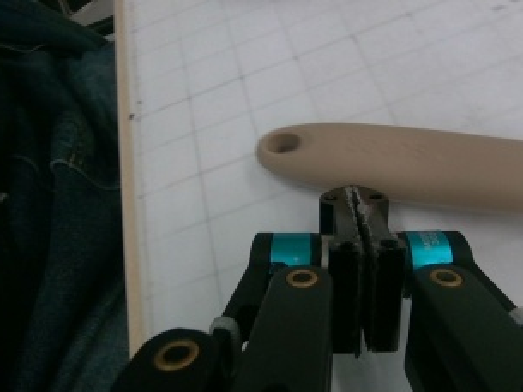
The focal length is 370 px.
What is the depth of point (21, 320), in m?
0.189
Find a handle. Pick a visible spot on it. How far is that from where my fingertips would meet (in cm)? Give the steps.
Where the fingertips would meet: at (342, 226), depth ≈ 11.2 cm
Handle: at (460, 170), depth ≈ 10.1 cm
Forward = object depth - fingertip depth = 10.1 - 11.2 = -1.1 cm
Right of the fingertips ≈ 3.1 cm
Down from the fingertips ≈ -1.6 cm
Distance = sqrt(forward^2 + right^2 + down^2) = sqrt((-1.1)^2 + 3.1^2 + (-1.6)^2) = 3.7 cm
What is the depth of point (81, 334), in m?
0.199
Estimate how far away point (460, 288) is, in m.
0.064
